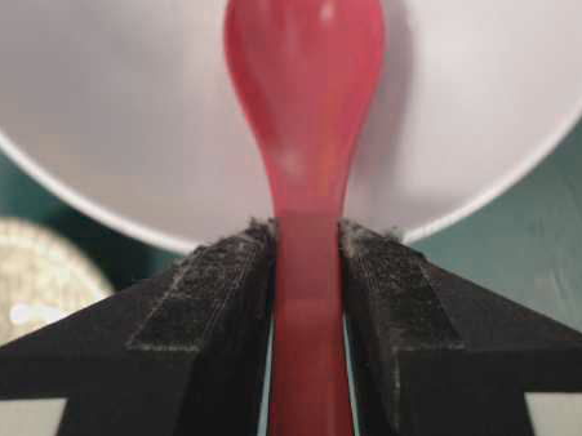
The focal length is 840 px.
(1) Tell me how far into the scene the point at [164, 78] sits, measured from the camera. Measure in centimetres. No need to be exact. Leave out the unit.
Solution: 22
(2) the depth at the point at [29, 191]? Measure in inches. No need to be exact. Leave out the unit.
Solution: 11
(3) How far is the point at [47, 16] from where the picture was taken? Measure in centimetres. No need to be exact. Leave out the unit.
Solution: 21
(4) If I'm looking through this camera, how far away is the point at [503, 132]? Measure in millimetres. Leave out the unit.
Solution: 178
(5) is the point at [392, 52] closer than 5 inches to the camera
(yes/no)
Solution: No
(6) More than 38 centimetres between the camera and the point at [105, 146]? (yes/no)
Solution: No
